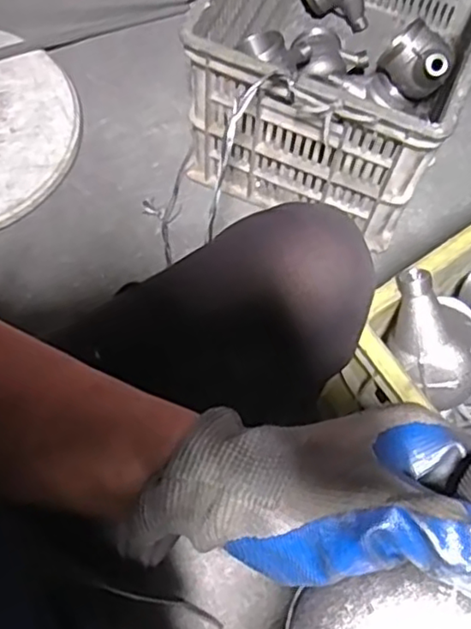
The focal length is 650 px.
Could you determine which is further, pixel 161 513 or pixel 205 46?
pixel 205 46

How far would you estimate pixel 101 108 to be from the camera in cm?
99.2

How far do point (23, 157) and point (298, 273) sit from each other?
25.61 inches

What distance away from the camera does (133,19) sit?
1.04 metres

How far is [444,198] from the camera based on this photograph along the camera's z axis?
95.3cm

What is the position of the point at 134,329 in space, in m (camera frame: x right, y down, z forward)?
(-0.060, 0.009, 0.384)

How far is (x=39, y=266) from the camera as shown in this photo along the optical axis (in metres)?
0.89

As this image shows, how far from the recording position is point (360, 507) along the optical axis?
205mm

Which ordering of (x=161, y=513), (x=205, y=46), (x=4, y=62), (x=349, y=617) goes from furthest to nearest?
1. (x=4, y=62)
2. (x=205, y=46)
3. (x=161, y=513)
4. (x=349, y=617)

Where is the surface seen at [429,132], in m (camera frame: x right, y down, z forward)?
(0.202, -0.189, 0.670)

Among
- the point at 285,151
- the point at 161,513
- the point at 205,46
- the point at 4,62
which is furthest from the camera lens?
the point at 4,62

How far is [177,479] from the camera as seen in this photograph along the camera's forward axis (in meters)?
0.23

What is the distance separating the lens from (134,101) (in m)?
1.00

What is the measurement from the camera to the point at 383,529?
0.657 feet

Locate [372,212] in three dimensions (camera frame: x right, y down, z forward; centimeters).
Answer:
(17.8, -13.2, 84.0)

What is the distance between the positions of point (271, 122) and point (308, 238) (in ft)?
1.38

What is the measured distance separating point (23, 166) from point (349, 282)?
0.65 metres

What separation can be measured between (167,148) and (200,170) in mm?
70

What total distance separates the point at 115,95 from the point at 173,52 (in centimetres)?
11.2

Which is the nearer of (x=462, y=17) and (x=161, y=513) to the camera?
(x=161, y=513)

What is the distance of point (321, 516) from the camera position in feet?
0.69

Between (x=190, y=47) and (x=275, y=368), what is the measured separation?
1.505 feet

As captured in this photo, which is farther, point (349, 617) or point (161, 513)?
point (161, 513)
